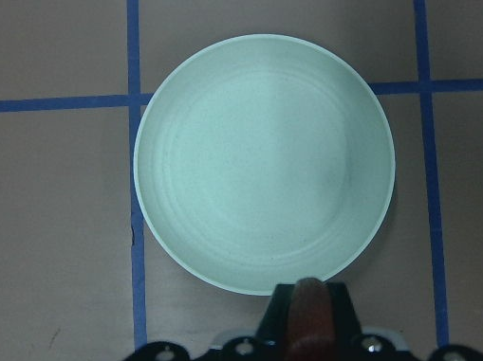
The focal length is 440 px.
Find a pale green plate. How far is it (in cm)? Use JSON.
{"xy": [264, 162], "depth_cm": 35.9}
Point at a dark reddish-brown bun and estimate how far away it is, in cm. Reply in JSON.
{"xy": [307, 323], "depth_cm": 13.0}
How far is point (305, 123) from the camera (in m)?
0.36
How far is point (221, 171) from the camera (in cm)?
35.8
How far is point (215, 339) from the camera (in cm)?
34.6
